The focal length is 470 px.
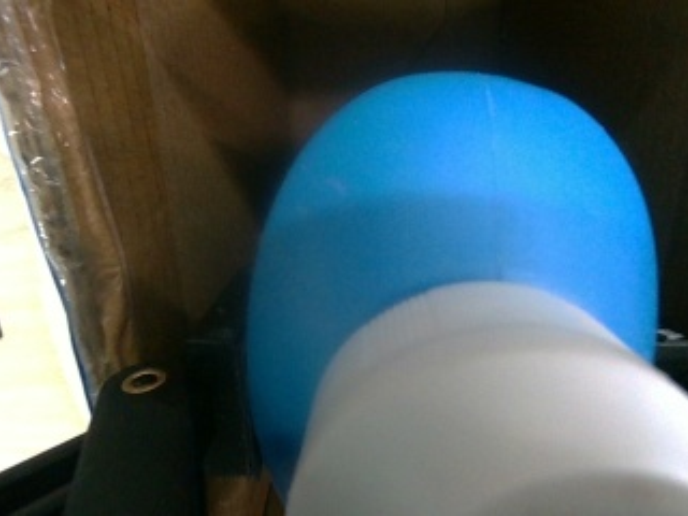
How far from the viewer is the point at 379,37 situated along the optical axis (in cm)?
20.1

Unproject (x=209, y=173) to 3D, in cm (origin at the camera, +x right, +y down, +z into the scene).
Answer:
(-2.9, -1.9, 10.3)

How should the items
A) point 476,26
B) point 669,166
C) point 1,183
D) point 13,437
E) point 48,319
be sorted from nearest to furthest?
point 669,166, point 476,26, point 1,183, point 48,319, point 13,437

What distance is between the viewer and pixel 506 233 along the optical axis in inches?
2.99

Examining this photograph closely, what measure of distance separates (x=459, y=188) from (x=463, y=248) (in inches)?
0.40

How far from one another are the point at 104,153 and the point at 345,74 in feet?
0.53

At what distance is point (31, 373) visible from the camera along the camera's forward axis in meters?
0.29

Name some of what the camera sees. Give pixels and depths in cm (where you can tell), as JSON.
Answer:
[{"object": "white cap", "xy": [514, 413]}, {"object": "blue bottle", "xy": [454, 248], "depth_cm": 7.6}]

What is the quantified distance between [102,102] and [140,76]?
0.043 feet

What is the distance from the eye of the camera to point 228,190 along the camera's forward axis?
0.11 m

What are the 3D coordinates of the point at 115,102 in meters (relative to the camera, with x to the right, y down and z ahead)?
(-0.032, -0.022, 0.067)

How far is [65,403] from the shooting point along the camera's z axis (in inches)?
11.49

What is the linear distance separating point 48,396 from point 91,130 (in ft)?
0.96

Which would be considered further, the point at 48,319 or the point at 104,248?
the point at 48,319

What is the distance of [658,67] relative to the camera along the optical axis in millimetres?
85

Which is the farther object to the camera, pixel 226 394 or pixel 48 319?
pixel 48 319

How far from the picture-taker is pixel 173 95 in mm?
86

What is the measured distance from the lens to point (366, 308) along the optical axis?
79 millimetres
